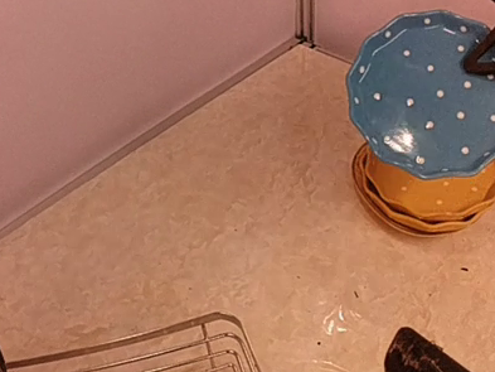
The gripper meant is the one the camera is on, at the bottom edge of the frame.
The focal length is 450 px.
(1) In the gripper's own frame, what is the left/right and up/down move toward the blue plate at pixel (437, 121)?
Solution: right 25.0 centimeters, then down 7.0 centimeters
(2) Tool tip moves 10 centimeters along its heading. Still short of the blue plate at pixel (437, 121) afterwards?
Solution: yes
